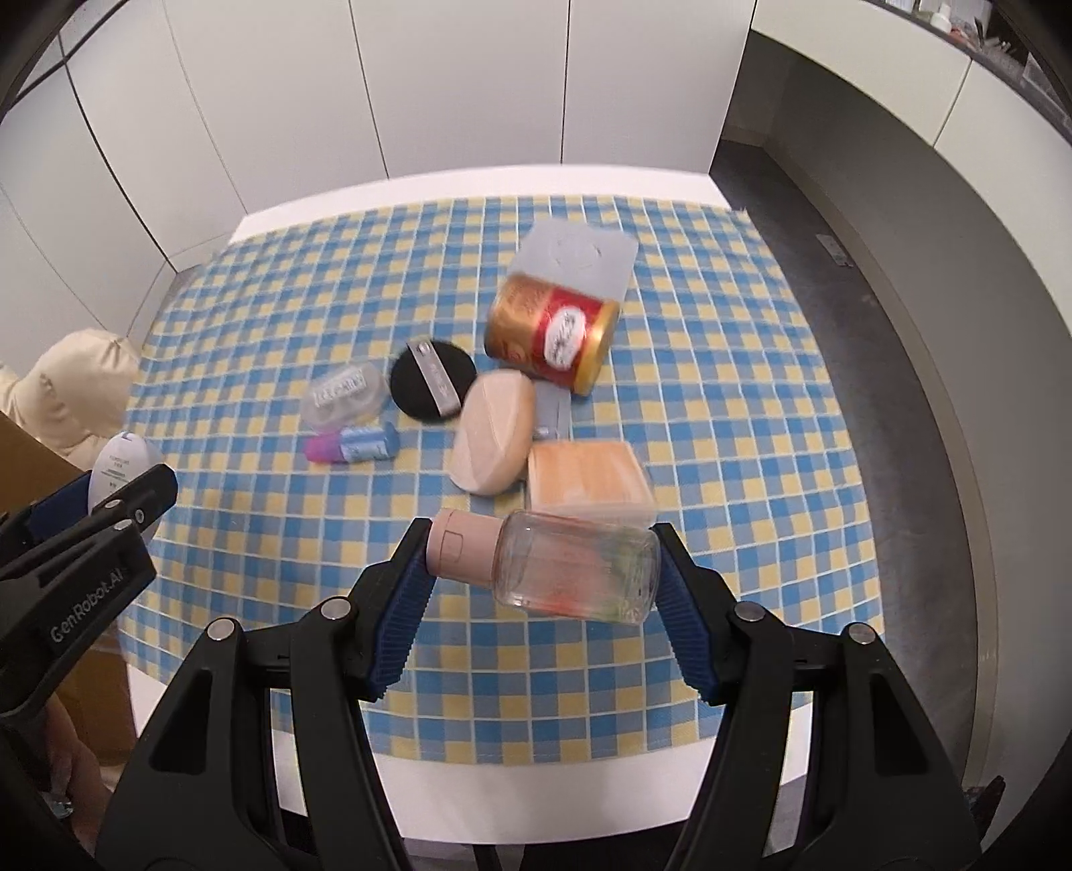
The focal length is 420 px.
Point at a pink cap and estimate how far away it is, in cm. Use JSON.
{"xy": [463, 539], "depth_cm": 10.0}
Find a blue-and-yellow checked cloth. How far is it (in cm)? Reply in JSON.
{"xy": [712, 379], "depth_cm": 25.3}
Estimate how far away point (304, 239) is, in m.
0.32
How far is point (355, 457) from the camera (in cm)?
22.0
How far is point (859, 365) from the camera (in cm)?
81.4
